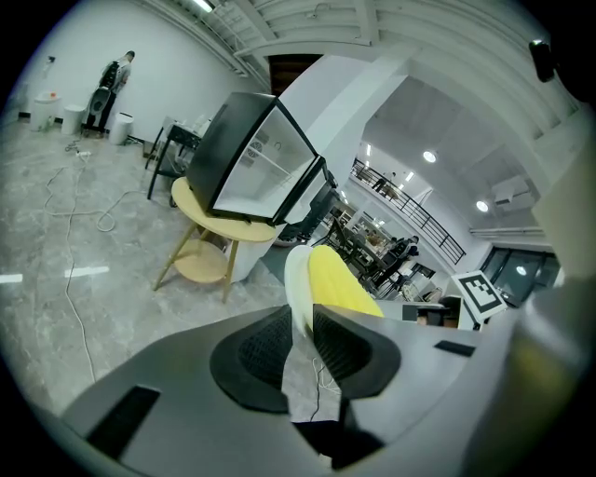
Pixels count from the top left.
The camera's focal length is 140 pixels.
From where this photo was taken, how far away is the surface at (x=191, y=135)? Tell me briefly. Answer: About 112.7 centimetres.
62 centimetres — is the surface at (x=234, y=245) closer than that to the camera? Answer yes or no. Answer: no
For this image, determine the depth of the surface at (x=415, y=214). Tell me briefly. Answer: About 498.4 centimetres.
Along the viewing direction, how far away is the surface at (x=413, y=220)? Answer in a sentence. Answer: It's about 503.1 centimetres away.
